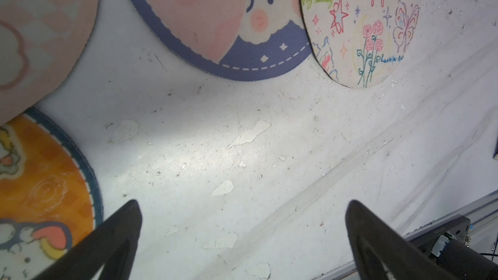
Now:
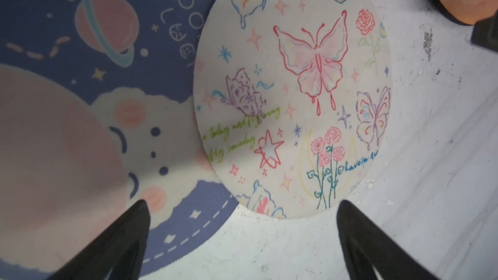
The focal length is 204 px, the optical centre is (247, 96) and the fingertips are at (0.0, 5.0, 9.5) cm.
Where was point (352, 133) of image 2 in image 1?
[390, 33]
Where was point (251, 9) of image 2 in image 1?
out of view
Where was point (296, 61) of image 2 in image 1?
out of view
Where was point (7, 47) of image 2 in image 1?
out of view
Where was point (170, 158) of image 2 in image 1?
out of view
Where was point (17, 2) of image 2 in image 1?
out of view
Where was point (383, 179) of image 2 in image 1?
[402, 84]
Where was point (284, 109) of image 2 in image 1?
out of view
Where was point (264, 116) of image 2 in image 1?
out of view
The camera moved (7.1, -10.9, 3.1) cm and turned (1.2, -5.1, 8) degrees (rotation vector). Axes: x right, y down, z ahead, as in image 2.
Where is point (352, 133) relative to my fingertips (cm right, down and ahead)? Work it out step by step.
Match in image 1: (390, 33)
Lens distortion: small
With the camera's turn undone = (390, 33) rotated by (-1.2, 5.1, -8) degrees = (407, 12)
Disparity in y = 12 - 133 = -121 px
Pixels from centre = 12 - 96 = -84 px
Depth = (focal length * move down - pixels from centre * move ahead) / disparity = (204 * (-10.9) - (-84) * 3.1) / (-121) = (-2223.6 - (-260.4)) / (-121) = -1963.2 / (-121) = 16.2 cm
Right of the camera: about 8.4 cm
Down from the camera: about 2.8 cm
Offset = (right, down, depth) - fingertips = (8.4, 2.8, 16.2) - (0.0, 5.0, 9.5) = (8.4, -2.2, 6.7) cm
If I closed now, would that point be between the fingertips? no
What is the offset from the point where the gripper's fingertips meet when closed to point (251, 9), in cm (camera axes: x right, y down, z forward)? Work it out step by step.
Match in image 1: out of view, so can't triangulate
Depth by eye: about 13.1 cm
Right of the camera: about 0.3 cm
Down from the camera: about -5.2 cm
Offset = (right, down, depth) - fingertips = (0.3, -5.2, 13.1) - (0.0, 5.0, 9.5) = (0.3, -10.2, 3.6) cm
If I closed now, would that point be between the fingertips? no
